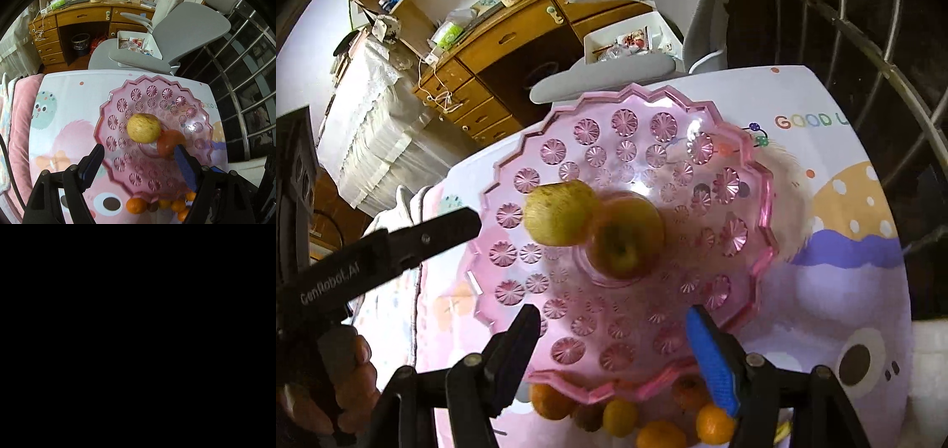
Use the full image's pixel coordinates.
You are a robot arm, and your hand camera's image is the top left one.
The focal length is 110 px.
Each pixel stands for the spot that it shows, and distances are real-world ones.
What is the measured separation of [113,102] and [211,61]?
63.0 cm

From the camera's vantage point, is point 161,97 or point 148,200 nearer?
point 148,200

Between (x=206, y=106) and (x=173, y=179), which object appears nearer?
(x=173, y=179)

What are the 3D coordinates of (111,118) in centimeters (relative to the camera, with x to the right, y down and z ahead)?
(-5.1, 1.2, 21.2)

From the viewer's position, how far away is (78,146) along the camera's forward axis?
0.710ft

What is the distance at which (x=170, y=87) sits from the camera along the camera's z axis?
0.877ft

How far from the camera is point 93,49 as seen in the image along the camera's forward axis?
3.587 ft

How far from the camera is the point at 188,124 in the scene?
27.5 centimetres

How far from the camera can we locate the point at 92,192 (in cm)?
18.3

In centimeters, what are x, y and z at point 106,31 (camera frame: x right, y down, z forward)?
(-36.3, -93.9, 98.8)

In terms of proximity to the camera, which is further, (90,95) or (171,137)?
(90,95)

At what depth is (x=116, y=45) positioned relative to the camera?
0.666 metres

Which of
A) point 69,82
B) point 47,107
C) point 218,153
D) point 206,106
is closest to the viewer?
point 47,107

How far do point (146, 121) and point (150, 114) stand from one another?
0.083ft

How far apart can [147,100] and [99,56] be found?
529mm

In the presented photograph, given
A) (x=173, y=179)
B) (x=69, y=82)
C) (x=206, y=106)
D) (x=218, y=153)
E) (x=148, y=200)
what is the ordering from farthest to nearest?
(x=206, y=106) → (x=218, y=153) → (x=69, y=82) → (x=173, y=179) → (x=148, y=200)

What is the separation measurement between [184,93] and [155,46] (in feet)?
1.633

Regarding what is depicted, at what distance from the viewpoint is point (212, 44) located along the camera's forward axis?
1.488ft

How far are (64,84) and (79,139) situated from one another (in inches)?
6.70

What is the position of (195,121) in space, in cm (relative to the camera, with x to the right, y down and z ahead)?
(15.5, 2.4, 26.6)

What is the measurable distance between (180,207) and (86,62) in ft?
4.646

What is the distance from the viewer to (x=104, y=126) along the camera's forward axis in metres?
0.192

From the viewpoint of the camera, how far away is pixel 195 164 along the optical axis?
0.247 feet
